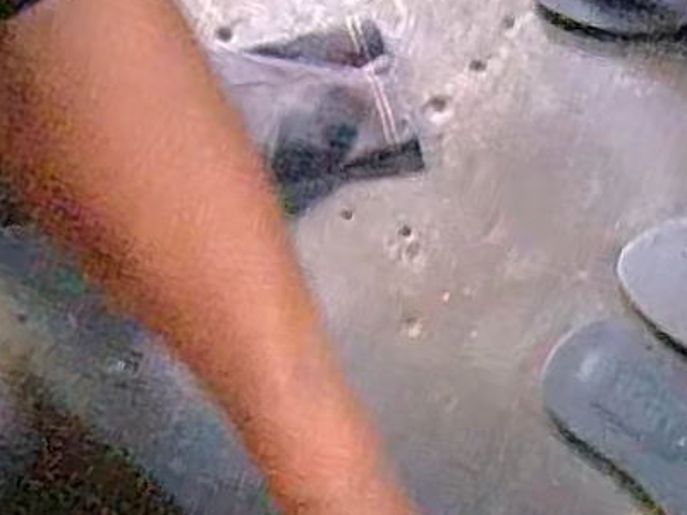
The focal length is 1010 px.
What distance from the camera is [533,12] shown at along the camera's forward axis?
673mm

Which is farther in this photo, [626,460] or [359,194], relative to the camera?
[359,194]

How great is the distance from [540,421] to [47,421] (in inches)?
11.03

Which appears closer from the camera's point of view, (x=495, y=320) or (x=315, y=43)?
(x=495, y=320)

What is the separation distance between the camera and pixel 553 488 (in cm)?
54.1

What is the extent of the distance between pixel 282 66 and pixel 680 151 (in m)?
0.26

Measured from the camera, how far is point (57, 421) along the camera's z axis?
0.59 m

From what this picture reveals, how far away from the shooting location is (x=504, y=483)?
54.6 centimetres

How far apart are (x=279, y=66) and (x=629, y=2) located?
0.23m

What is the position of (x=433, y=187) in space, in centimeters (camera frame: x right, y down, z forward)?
(5.8, -4.3, 62.4)

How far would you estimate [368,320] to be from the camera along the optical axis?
0.59 m

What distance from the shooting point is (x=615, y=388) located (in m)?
0.55

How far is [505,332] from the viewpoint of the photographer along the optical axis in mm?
580

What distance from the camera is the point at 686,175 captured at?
0.60 metres

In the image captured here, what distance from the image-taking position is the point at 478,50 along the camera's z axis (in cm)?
67.0

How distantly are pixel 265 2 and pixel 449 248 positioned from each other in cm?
22.3

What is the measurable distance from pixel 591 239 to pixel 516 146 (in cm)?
8.1

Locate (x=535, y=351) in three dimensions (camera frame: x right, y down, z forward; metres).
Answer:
(0.112, 0.054, 0.572)

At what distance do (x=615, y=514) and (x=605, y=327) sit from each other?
0.351ft

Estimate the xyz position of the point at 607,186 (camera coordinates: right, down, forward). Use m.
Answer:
(0.164, -0.044, 0.610)
